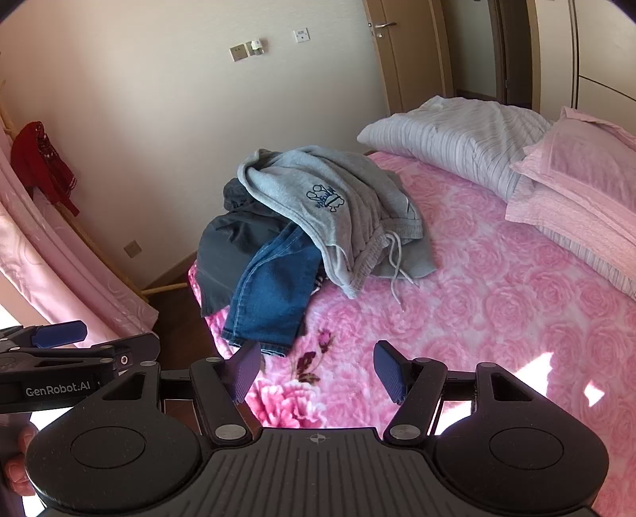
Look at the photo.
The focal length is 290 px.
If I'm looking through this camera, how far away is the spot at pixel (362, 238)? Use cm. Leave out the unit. 57.5
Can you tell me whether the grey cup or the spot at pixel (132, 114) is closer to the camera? not in the image
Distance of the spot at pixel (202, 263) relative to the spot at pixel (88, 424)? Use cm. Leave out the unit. 63.3
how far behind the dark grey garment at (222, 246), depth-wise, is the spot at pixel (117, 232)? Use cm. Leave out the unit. 78.6
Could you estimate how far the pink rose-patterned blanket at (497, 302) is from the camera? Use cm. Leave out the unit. 53.8
